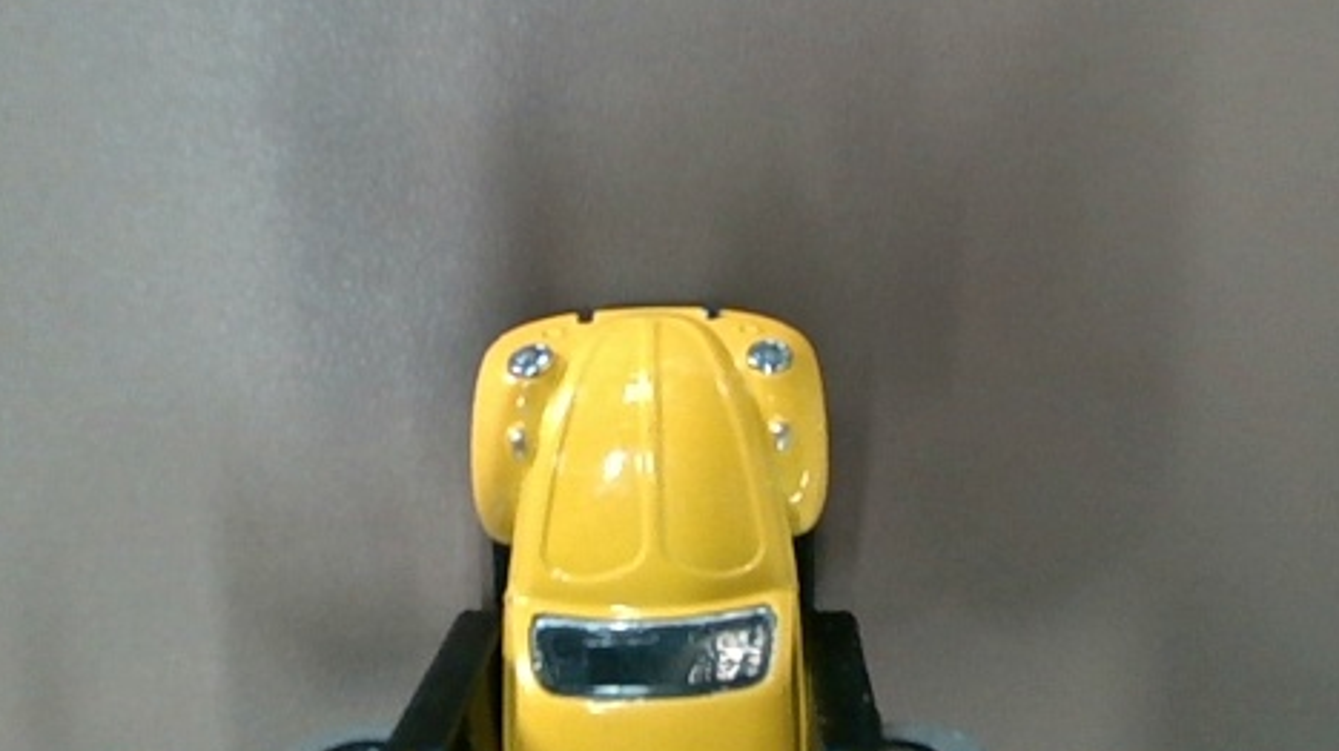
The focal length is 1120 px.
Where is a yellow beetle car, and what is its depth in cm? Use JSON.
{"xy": [646, 439], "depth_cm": 13.4}
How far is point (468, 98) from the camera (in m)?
0.15
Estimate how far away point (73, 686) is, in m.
0.16
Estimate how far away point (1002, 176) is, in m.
0.16
